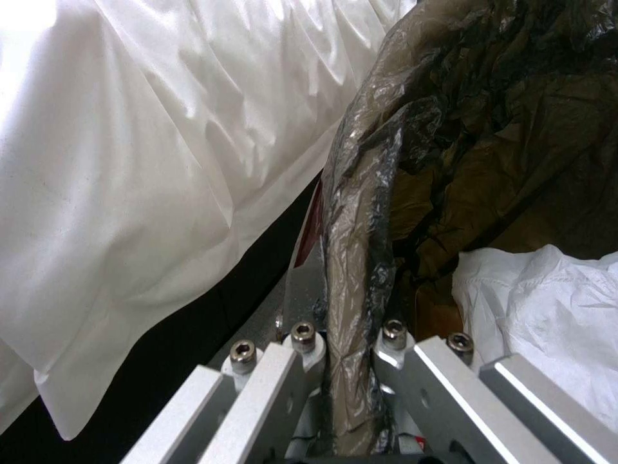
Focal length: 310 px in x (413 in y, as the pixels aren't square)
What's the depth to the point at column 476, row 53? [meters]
Roughly 0.166 meters.

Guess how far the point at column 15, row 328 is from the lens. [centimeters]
Roughly 14.5 centimeters.

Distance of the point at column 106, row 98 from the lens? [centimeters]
Roughly 18.5 centimeters.

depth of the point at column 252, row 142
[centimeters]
Roughly 35.7 centimeters.

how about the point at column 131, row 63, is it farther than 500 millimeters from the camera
No.

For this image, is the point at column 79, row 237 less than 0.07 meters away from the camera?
No.

